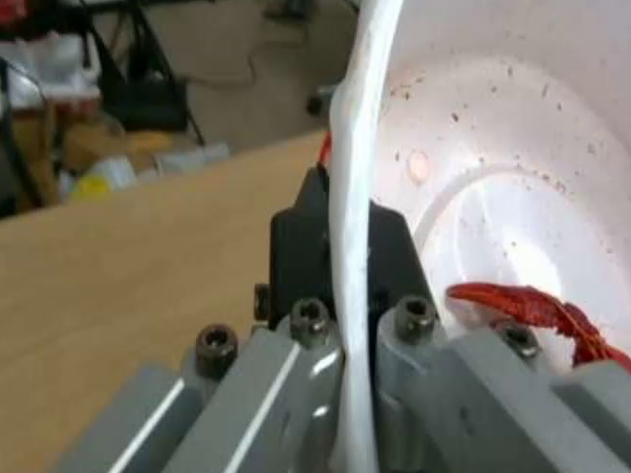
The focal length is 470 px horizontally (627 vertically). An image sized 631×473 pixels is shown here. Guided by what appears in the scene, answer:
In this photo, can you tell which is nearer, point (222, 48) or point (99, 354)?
point (99, 354)

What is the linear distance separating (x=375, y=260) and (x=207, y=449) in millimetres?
63

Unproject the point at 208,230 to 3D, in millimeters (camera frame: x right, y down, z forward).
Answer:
(-126, -6, 544)

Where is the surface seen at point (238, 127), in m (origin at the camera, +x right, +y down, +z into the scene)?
(-0.347, -0.369, 2.060)

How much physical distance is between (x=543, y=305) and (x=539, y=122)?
0.063 metres

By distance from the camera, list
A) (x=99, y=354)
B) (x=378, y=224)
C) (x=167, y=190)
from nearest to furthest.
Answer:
(x=378, y=224) → (x=99, y=354) → (x=167, y=190)

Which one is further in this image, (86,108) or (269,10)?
(269,10)

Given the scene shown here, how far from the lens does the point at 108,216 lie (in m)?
0.534

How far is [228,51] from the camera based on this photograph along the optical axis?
2454 millimetres

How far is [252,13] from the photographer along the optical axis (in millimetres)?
2761

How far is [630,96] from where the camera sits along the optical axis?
21.1 centimetres

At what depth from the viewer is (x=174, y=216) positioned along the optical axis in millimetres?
549

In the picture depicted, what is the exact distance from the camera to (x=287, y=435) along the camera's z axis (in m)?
0.089

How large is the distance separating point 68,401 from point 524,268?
37.6 cm

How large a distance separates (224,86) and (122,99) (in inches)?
22.69

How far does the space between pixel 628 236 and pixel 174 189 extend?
48.2 centimetres

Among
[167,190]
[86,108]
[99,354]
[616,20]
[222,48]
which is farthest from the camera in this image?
[222,48]

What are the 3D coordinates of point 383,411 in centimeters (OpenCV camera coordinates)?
(1.5, 2.9, 10.5)

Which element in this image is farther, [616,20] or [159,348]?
[159,348]

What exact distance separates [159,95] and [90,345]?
5.144 ft

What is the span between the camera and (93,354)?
16.88 inches

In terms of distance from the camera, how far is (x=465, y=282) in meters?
0.201

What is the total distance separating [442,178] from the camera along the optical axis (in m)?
0.207
